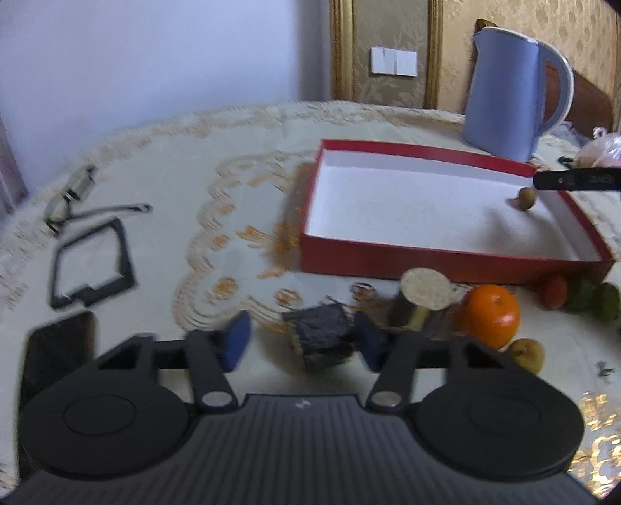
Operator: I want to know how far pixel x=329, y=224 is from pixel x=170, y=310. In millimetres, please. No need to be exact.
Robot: 149mm.
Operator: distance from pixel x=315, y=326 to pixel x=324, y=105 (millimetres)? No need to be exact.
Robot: 567mm.
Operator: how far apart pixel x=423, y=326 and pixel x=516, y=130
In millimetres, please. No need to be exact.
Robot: 425mm.
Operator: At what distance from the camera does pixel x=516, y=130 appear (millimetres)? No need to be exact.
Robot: 355mm.
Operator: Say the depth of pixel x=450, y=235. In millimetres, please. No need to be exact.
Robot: 235mm.
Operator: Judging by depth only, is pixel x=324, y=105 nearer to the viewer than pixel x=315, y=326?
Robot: Nope.
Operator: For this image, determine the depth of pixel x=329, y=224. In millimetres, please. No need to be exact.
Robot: 252mm.
